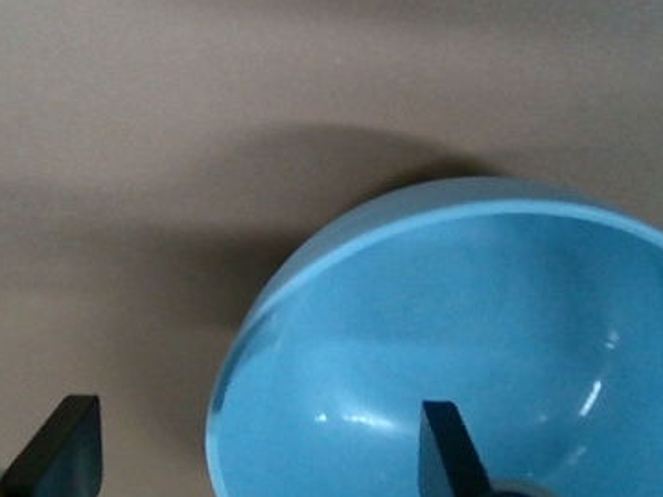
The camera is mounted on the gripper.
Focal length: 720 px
Pixel column 142, row 28 appears at a camera distance of 182 mm.
The camera sees pixel column 369, row 451 at a depth of 234 mm.
Pixel column 209, row 70 has a depth from the camera of 188 mm.
Seen from the camera, pixel column 297, row 192 lies at a depth of 206 mm.
The distance between the lens and pixel column 468, row 225 is 209 mm.
Relative to the camera, pixel column 179, row 30 sits at a depth of 183 mm.
The Euclidean distance from pixel column 297, row 192 to pixel column 179, row 30 measures 56 mm.
